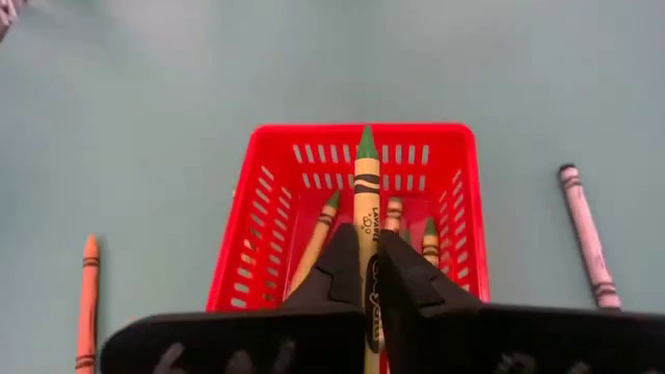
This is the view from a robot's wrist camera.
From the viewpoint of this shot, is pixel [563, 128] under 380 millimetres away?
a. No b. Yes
b. Yes
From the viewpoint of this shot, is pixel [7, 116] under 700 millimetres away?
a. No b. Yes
b. Yes
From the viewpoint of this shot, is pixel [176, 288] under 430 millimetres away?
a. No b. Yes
b. Yes
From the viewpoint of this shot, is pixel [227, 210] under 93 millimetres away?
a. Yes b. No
b. No
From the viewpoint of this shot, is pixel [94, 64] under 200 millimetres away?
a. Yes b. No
b. No
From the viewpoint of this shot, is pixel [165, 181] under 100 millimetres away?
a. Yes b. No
b. No
